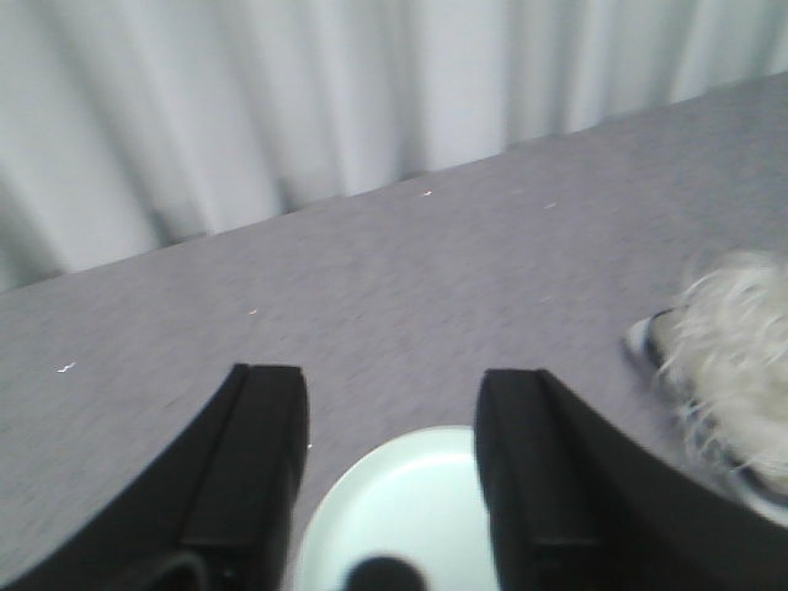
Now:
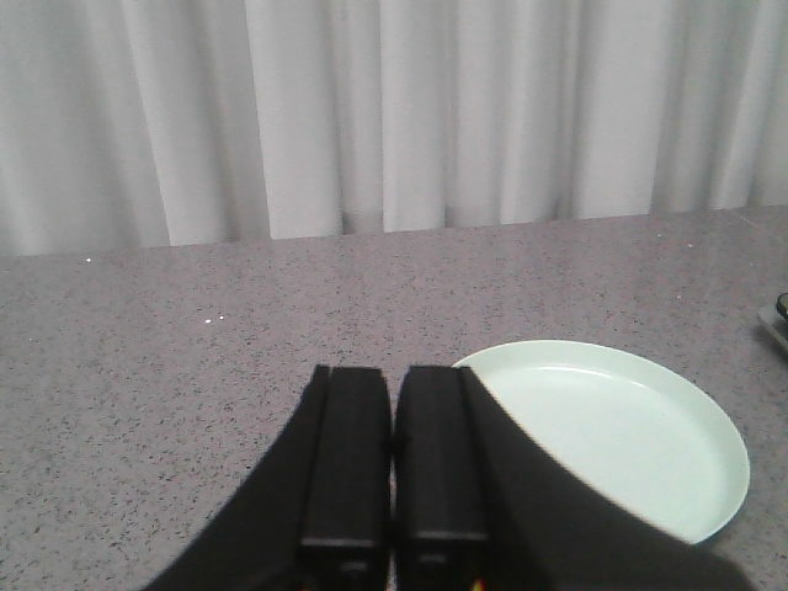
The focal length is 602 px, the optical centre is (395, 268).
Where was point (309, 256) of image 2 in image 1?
[120, 301]
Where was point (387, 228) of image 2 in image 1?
[212, 229]
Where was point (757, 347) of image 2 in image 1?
[629, 376]
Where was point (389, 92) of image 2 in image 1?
[167, 80]
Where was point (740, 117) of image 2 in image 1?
[594, 33]
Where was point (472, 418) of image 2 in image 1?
on the gripper
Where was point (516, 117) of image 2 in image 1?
[341, 79]
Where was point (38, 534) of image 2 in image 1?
out of view
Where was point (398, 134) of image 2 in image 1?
[195, 127]
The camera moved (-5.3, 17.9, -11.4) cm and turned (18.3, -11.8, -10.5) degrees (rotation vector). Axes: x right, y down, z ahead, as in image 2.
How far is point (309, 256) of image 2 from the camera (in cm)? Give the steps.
Match in image 1: (120, 301)
Lens distortion: small
Corrected for the turn = (120, 301) rotated by (-18.3, 11.8, 10.5) degrees = (229, 453)
Disparity in y = 453 - 256 = 197 px
Pixels from centre = 453 - 268 = 185 px
Depth = (focal length * move down - pixels from centre * move ahead) / disparity = (602 * 17.9 - 185 * (-11.4)) / 197 = (10775.8 - (-2109)) / 197 = 12884.8 / 197 = 65.4 cm
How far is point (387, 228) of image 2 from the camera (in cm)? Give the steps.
Match in image 1: (212, 229)
Lens distortion: small
Corrected for the turn = (212, 229) rotated by (-18.3, 11.8, 10.5) degrees = (331, 401)
Disparity in y = 401 - 228 = 173 px
Pixels from centre = 401 - 268 = 133 px
Depth = (focal length * move down - pixels from centre * move ahead) / disparity = (602 * 17.9 - 133 * (-11.4)) / 173 = (10775.8 - (-1516.2)) / 173 = 12292 / 173 = 71.1 cm
